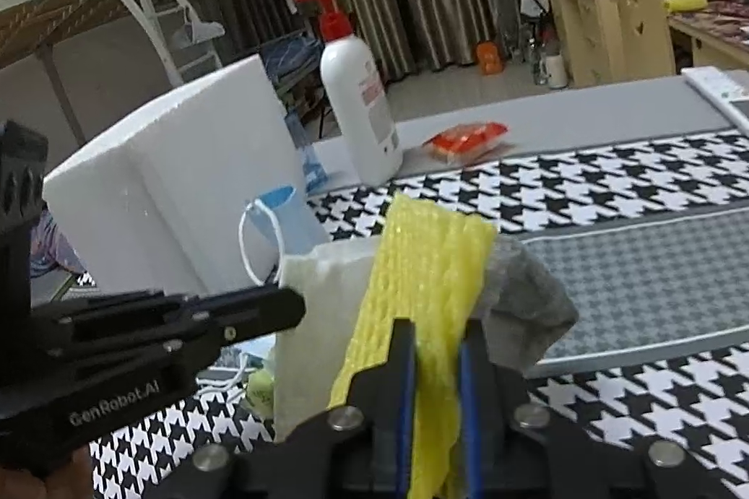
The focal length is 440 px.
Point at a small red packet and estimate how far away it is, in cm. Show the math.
Position in the image: (464, 144)
Endpoints: (432, 157), (506, 126)
Size in pixels = √((506 − 432)² + (157 − 126)²) = 80 px
Real size ≈ 8.0 cm
Depth = focal length × real size ÷ size in pixels = 440 × 8.0 ÷ 80 = 44.0 cm
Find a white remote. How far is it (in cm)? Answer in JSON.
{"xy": [725, 95], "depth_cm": 37.0}
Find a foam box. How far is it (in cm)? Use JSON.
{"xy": [147, 203], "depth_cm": 24.0}
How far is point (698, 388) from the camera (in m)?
0.170
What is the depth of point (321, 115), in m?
3.445
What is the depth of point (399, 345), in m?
0.104
